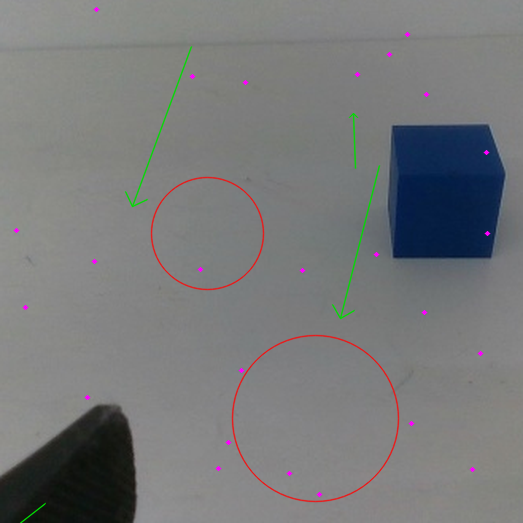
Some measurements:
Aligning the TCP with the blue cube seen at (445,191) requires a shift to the right.
